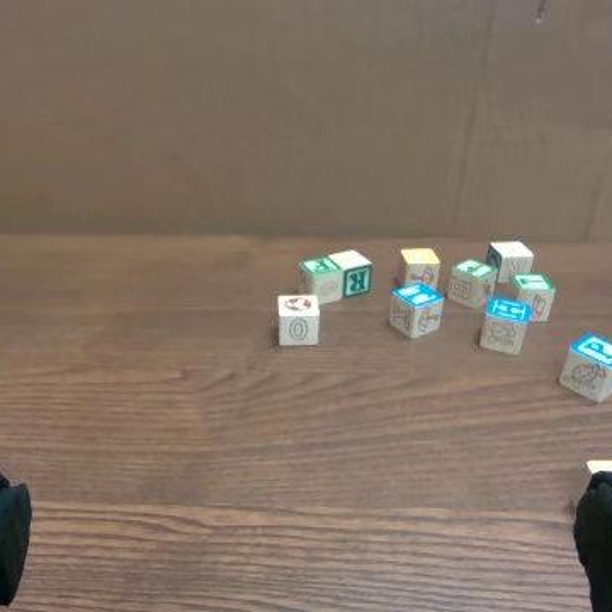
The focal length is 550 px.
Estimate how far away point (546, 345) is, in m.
0.431
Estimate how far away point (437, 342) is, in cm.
43.7
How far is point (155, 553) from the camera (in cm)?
27.6
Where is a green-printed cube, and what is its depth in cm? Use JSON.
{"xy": [536, 289], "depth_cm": 44.8}
